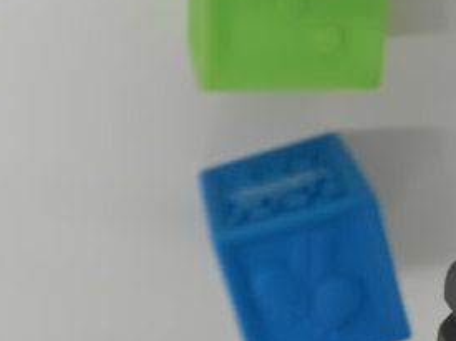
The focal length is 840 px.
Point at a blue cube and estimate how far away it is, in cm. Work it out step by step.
Pixel: (297, 225)
Edge pixels: (223, 274), (384, 232)
Size in the image = √((384 − 223)² + (274 − 232)²) = 166 px
Real size ≈ 5.3 cm
Distance = focal length × real size / size in the image = 840 × 5.3 / 166 = 26.8 cm
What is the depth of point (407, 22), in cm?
30.1
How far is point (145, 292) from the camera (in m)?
0.330
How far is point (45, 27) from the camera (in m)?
0.302
